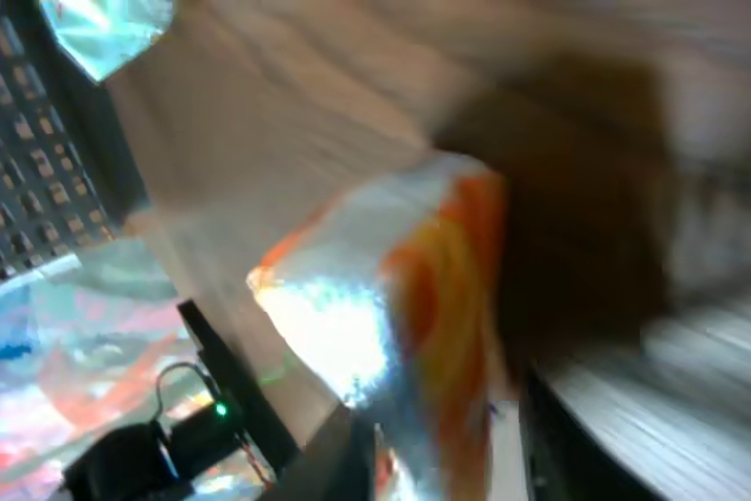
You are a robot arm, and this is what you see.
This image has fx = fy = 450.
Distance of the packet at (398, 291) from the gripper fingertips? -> 1.5in.
